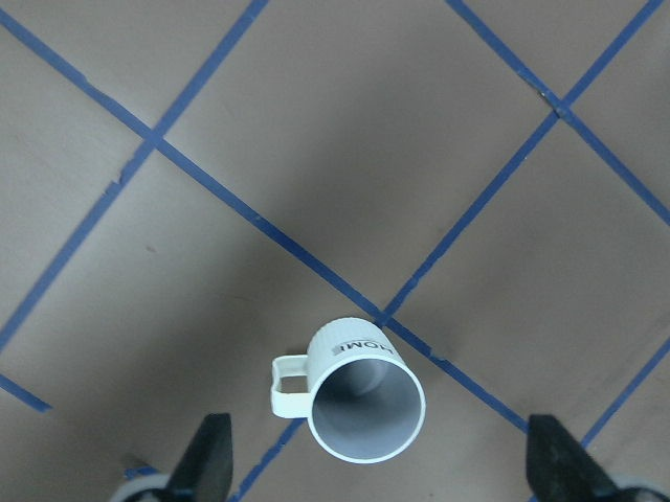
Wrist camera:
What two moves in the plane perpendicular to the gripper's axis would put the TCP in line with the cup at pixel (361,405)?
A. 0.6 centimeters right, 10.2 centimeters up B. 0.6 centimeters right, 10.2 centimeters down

B.

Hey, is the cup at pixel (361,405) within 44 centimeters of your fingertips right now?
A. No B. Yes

B.

